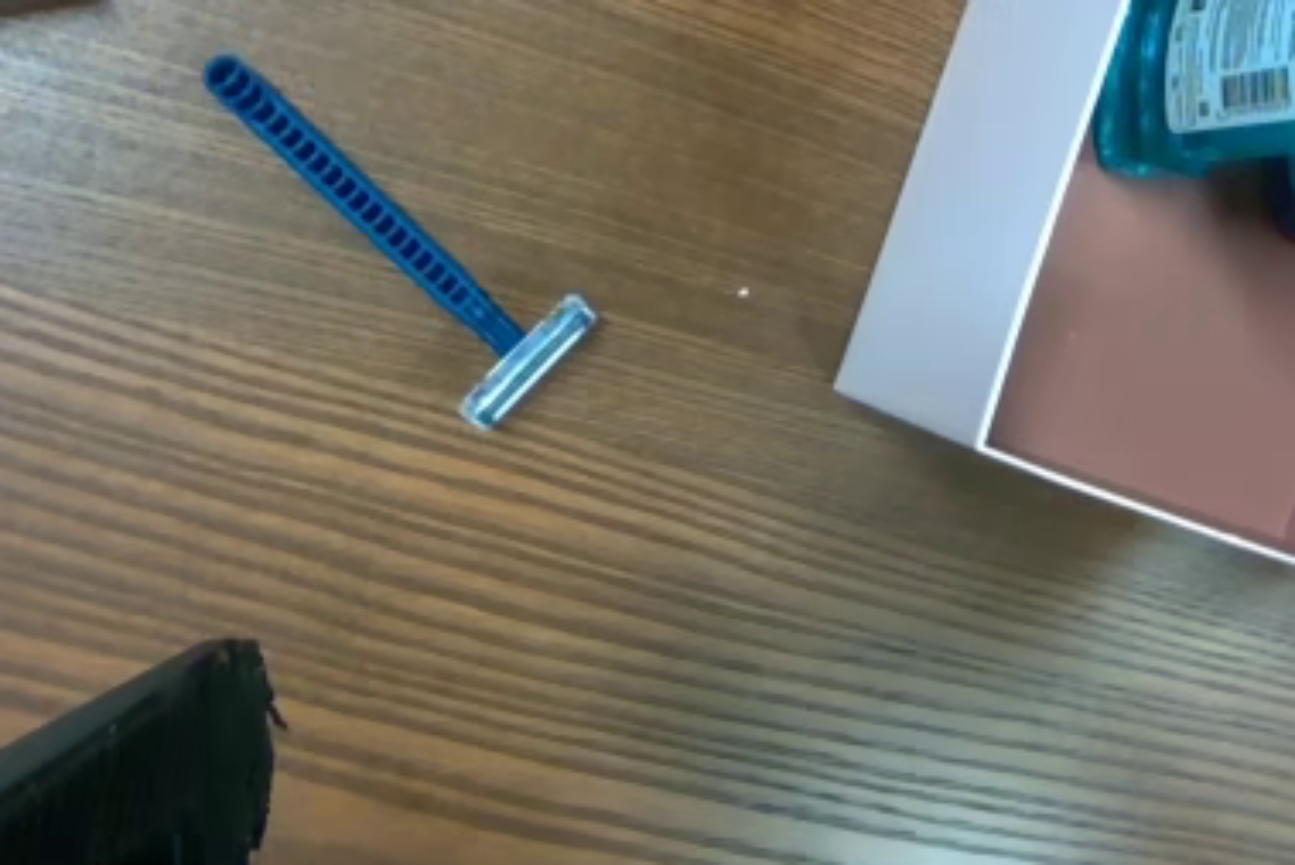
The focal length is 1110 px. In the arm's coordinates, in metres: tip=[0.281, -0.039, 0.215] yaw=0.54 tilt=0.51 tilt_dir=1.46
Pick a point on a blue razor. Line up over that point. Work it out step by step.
Blue razor: pixel (527, 353)
Going straight down, the gripper lands at: (542, 384)
Offset right in the image ≈ -0.004 m
Offset up in the image ≈ 0.009 m
Image right, in the arm's axes = (cos(yaw), sin(yaw)) = (cos(0.54), sin(0.54)) = (0.858, 0.514)
Image up, in the arm's axes = (-sin(yaw), cos(yaw)) = (-0.514, 0.858)
Move = offset right × image right + offset up × image up = -0.004 × (0.858, 0.514) + 0.009 × (-0.514, 0.858) = (-0.008, 0.006) m
Goal = tip + move = (0.281, -0.039) + (-0.008, 0.006) = (0.273, -0.033) m
Length of the move = √((-0.008)² + 0.006²) = 0.010 m
Lined up already (within 0.02 m)? 0.010 < 0.02, so yes
